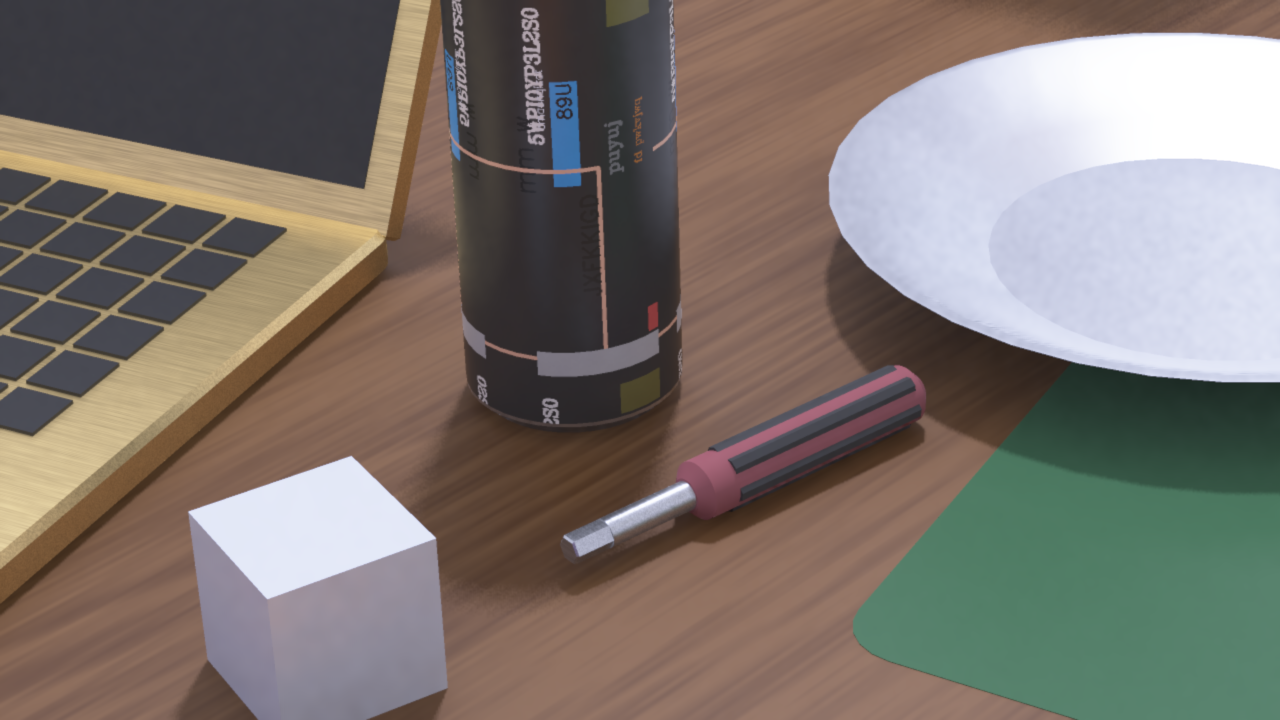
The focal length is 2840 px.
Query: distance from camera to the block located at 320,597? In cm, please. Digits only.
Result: 56.6
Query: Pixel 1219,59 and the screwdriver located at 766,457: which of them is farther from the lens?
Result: pixel 1219,59
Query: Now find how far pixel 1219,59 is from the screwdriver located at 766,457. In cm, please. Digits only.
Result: 23.6
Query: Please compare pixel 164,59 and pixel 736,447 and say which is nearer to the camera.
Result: pixel 736,447
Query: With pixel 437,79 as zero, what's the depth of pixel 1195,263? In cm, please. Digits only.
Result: -12.1
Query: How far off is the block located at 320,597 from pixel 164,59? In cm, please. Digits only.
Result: 25.4
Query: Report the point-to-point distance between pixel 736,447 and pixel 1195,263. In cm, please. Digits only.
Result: 15.8
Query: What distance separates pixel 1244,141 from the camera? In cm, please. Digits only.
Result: 78.8
